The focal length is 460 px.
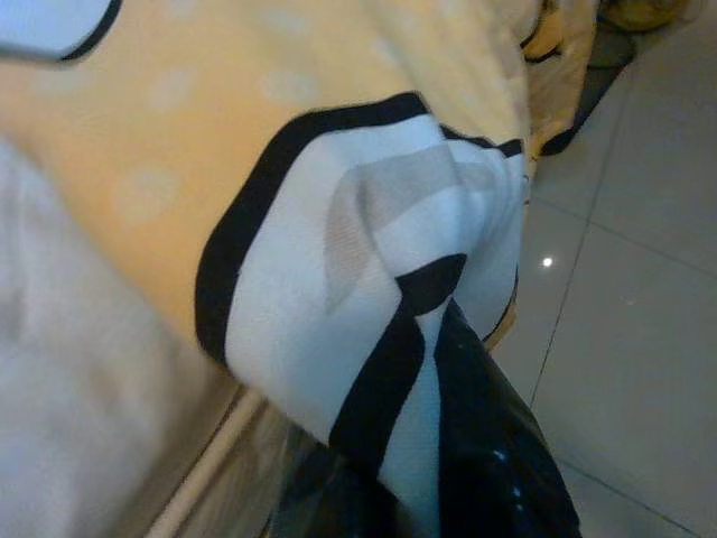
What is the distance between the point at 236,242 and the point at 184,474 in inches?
5.69

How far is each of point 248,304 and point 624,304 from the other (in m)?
0.98

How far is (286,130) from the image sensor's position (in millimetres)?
75

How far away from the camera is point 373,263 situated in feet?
0.21

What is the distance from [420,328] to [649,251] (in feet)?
3.52

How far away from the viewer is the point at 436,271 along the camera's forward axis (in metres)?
0.07

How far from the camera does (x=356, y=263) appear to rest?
0.07 metres

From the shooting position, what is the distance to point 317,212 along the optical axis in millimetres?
67

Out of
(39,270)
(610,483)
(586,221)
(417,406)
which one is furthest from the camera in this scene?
(586,221)

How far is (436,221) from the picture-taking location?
75 millimetres

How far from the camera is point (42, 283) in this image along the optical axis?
147mm

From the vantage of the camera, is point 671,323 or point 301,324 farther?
point 671,323

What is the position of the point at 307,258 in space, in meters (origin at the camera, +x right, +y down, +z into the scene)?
(-0.008, -0.002, 0.065)

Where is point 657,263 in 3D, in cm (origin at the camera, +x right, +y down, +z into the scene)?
(60.9, -1.3, 94.2)

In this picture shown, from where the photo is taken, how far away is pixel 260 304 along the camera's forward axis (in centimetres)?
6.4

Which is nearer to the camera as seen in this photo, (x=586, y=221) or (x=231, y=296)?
(x=231, y=296)

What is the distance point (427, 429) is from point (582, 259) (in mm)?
977

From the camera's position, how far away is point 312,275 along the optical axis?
64 millimetres

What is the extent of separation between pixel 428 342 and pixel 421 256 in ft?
0.05

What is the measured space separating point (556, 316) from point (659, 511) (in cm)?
33.8

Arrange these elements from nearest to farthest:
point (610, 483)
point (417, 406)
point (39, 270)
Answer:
point (417, 406)
point (39, 270)
point (610, 483)

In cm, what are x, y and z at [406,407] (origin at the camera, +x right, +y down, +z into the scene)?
(0.5, 1.8, 5.8)

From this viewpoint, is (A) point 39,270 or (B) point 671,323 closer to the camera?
(A) point 39,270
